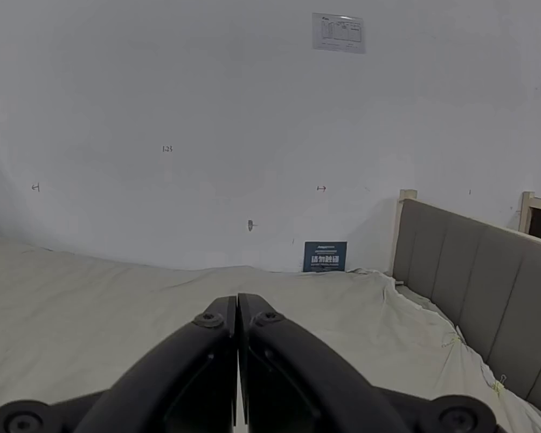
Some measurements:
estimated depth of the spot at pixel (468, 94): 116.4 cm
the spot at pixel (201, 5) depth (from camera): 100.2 cm
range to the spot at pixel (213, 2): 100.3 cm
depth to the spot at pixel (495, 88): 116.6 cm
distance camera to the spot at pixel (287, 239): 122.7 cm
